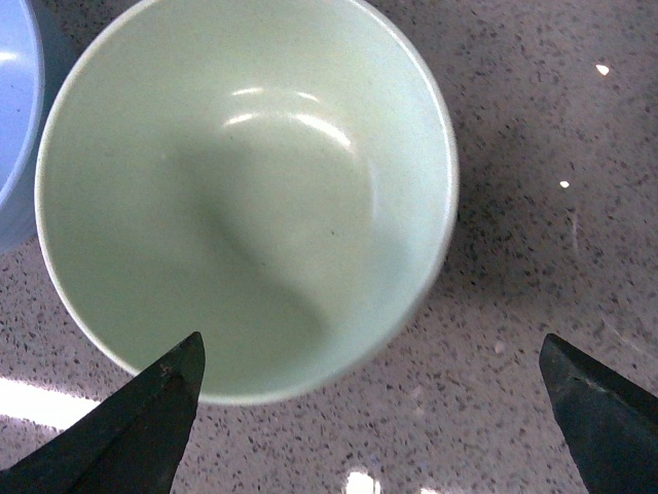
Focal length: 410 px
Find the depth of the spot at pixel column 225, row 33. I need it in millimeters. It's 143 mm away.
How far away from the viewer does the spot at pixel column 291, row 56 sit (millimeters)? Roughly 152 mm from the viewpoint.
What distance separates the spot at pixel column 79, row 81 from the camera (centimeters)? Close to 13.1 cm.
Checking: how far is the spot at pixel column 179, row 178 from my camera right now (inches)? Around 7.0 in.
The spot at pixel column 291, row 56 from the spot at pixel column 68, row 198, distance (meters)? Approximately 0.093 m.
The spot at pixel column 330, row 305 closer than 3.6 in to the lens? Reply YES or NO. NO
